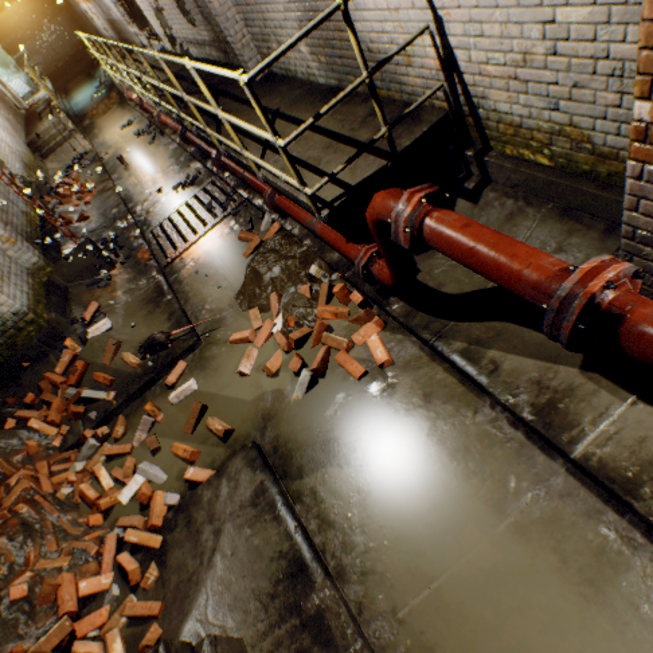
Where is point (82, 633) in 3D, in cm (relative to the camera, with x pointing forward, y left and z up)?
(313, 185, -232)

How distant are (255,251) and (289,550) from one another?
367cm

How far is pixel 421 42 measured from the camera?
136 inches

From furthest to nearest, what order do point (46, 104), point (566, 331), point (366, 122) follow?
point (46, 104) → point (366, 122) → point (566, 331)

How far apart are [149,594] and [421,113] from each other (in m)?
4.61

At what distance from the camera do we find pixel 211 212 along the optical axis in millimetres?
6718

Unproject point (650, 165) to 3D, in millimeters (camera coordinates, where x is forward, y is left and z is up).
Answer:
(1869, -1326, 662)

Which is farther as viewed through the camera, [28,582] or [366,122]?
[366,122]

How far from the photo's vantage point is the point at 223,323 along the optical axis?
501 cm

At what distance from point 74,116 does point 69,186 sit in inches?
327

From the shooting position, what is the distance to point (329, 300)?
14.7ft

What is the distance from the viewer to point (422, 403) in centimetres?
342

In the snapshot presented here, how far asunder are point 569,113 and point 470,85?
0.82 m

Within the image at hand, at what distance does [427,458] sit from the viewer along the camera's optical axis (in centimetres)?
315

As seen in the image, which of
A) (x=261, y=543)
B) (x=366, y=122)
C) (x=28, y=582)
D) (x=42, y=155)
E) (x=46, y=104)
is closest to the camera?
(x=261, y=543)

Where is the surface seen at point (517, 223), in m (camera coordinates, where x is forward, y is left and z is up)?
(3.53, -1.51, 0.82)

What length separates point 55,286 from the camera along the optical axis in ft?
20.1

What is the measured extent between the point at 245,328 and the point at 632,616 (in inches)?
149

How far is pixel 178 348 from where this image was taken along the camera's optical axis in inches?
192

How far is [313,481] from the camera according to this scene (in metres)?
3.40

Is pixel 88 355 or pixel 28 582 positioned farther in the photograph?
pixel 88 355

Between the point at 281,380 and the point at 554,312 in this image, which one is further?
the point at 281,380

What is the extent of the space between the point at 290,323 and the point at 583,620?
3.07 metres
